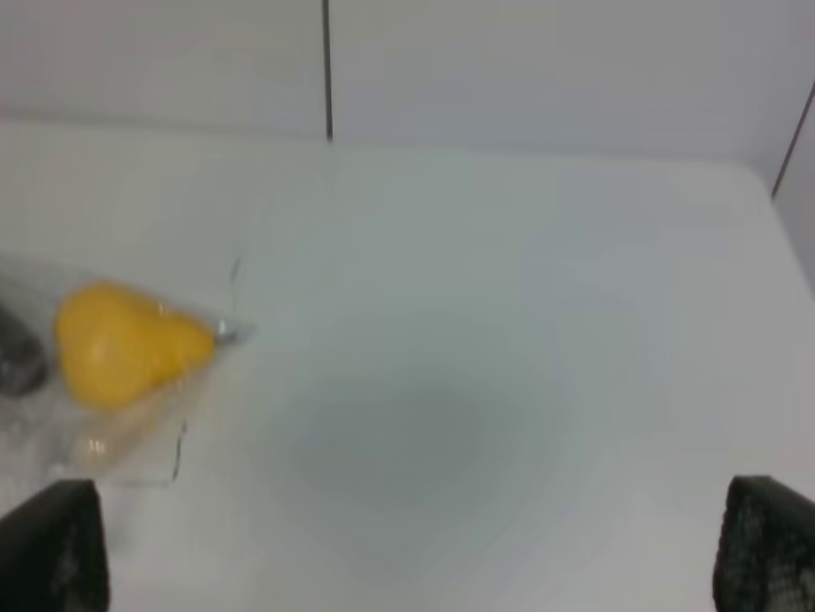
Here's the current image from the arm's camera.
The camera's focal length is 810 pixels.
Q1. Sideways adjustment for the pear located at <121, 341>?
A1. Taken left-right from the claw, the pear located at <121, 341> is located 155 mm to the left.

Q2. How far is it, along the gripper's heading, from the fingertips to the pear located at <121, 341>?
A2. In the pointing direction, the distance still to close between the jaws and the pear located at <121, 341> is 339 mm.

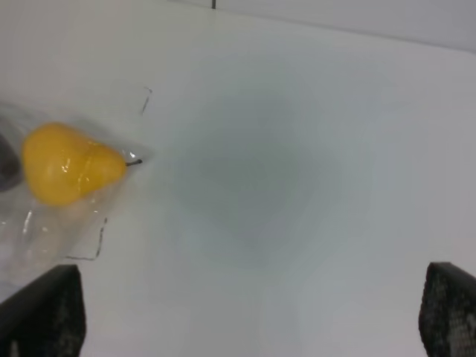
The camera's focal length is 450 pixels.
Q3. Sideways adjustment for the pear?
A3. Taken left-right from the claw, the pear is located 159 mm to the left.

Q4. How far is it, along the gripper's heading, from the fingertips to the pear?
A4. In the pointing direction, the distance still to close between the jaws and the pear is 288 mm.

